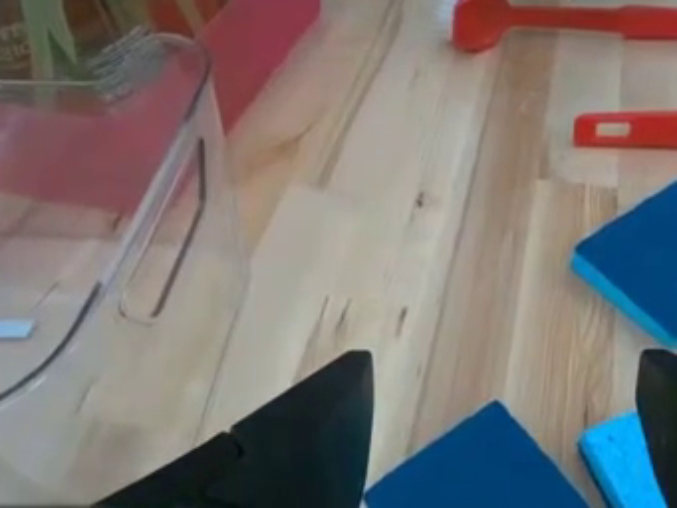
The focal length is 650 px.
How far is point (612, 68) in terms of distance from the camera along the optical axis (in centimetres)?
39.4

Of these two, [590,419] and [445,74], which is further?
[445,74]

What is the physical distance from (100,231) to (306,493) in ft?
1.00

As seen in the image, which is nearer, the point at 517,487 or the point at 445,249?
the point at 517,487

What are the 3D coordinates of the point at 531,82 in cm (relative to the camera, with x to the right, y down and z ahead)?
(12.2, -10.9, 39.5)

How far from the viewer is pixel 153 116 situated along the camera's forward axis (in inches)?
12.02

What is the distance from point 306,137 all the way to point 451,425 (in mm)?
201

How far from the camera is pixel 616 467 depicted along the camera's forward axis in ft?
0.70

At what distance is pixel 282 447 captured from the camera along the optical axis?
0.236 ft

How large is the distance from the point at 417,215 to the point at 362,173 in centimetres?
4.5

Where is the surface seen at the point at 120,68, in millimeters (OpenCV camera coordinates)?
(-92, -80, 300)

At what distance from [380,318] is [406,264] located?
3.3 centimetres

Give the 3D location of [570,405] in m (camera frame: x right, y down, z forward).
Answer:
(0.093, 0.061, 0.245)

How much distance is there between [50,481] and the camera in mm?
261

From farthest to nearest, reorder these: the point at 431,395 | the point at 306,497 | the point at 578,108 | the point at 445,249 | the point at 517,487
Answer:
the point at 578,108 → the point at 445,249 → the point at 431,395 → the point at 517,487 → the point at 306,497

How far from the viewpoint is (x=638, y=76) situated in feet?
1.27

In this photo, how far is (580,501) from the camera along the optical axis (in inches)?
8.13

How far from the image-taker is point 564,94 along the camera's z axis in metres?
0.38

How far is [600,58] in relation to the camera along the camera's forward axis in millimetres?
402

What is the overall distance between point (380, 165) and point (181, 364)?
149mm

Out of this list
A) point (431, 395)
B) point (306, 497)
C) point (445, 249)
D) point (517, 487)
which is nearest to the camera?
point (306, 497)

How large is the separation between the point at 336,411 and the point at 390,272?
0.738ft

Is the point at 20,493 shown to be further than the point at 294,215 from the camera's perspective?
No
